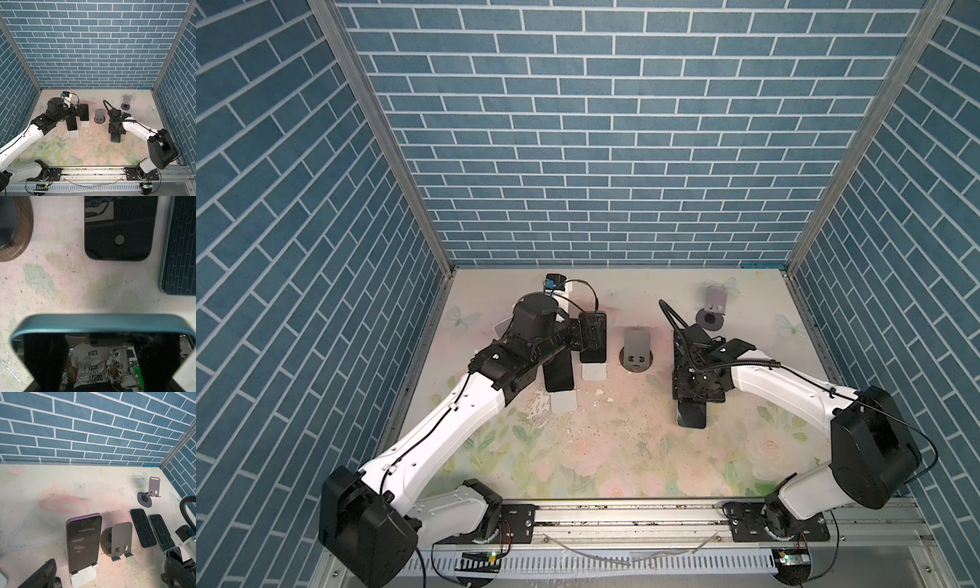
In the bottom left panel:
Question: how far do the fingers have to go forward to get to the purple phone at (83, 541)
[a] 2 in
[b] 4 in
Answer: b

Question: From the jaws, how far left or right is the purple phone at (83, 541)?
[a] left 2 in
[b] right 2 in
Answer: a

